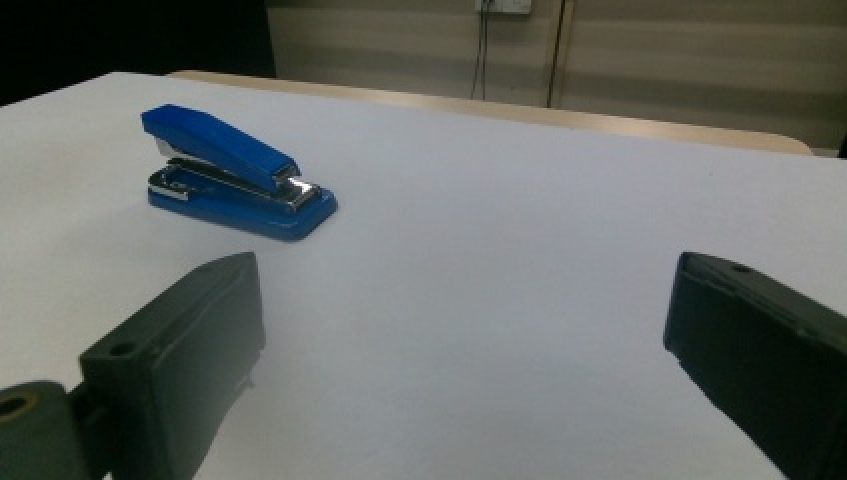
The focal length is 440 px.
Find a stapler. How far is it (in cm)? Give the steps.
Location: (228, 183)
Edges: (222, 222), (246, 134)
Apparent size = sqrt((246 - 222)**2 + (222 - 134)**2) = 91 px
Physical size ~ 5.8 cm
Depth = focal length * physical size / apparent size = 440 * 5.8 / 91 = 28.0 cm
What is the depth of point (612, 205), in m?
0.280
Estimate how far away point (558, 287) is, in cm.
22.1
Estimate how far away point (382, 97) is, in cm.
53.3
